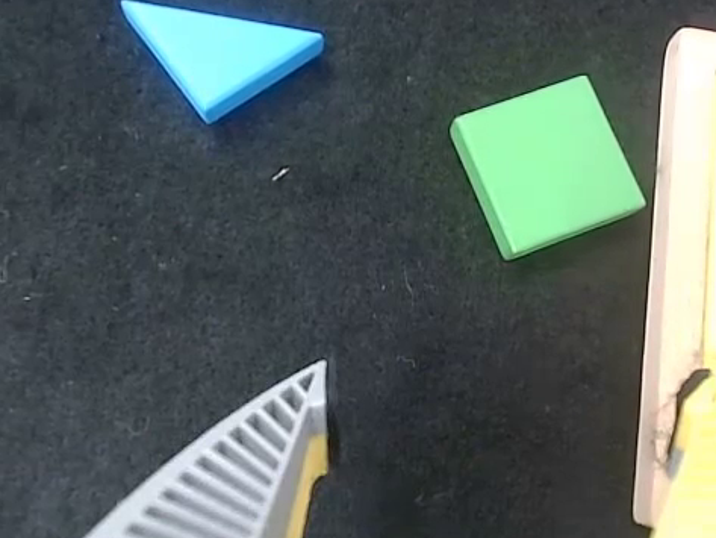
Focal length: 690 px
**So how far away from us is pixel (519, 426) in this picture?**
0.154 m or so.

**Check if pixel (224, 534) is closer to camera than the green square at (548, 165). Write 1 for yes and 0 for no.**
1

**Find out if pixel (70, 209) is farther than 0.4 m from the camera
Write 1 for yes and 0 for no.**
0

